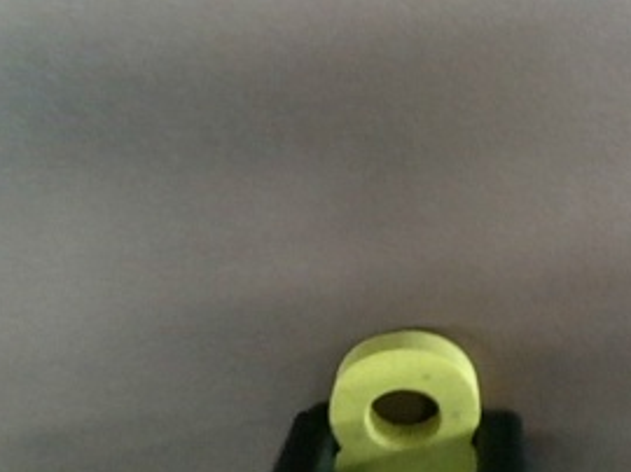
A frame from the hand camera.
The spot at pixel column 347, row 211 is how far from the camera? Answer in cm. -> 14.9 cm.
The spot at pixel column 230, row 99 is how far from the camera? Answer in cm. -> 14.7 cm.
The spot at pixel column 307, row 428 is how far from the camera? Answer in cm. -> 15.9 cm.
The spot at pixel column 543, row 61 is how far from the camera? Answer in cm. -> 13.6 cm.
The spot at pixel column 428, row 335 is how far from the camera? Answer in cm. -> 15.2 cm.
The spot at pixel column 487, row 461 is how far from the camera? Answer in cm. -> 14.5 cm.
